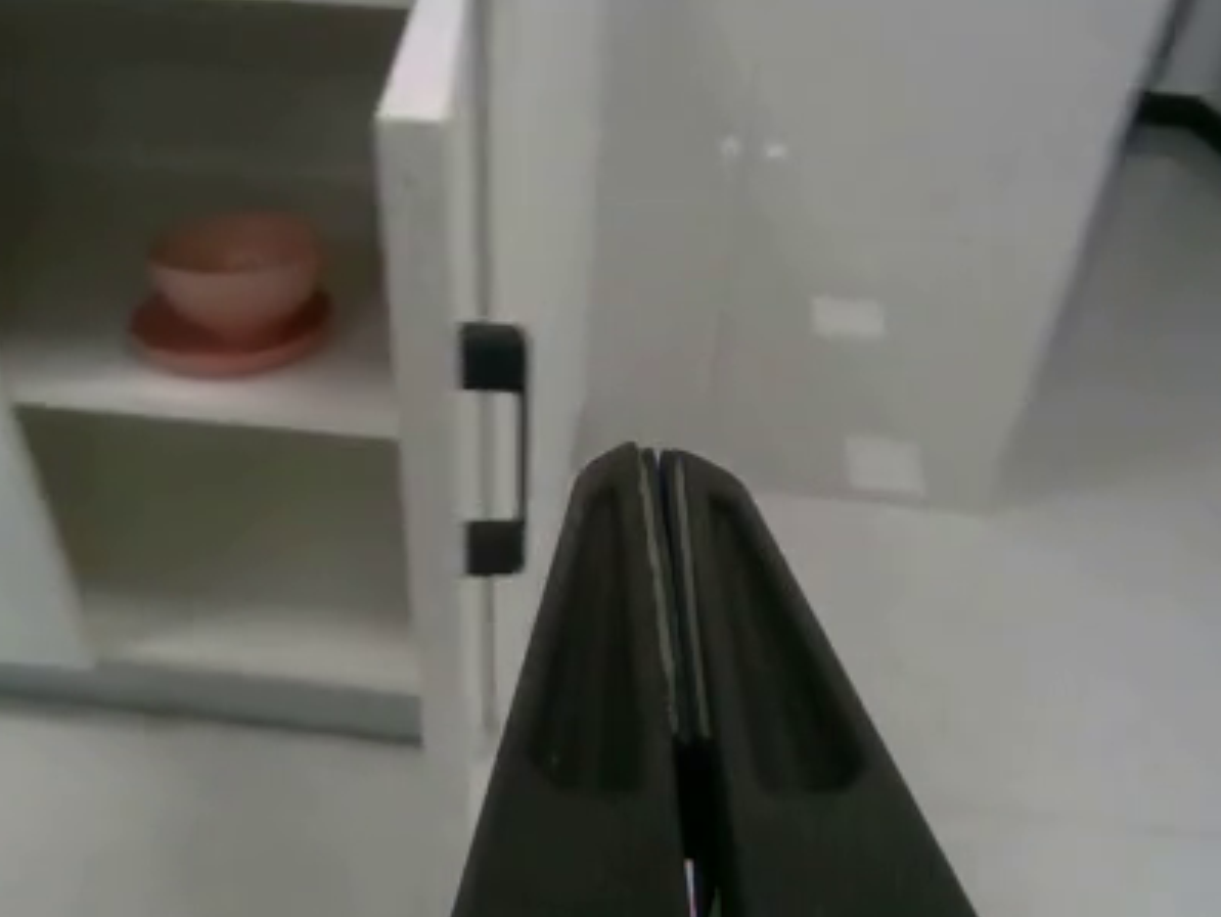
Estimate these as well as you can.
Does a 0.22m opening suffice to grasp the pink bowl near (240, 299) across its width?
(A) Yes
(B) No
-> A
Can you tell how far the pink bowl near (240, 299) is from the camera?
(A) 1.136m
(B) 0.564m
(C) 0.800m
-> C
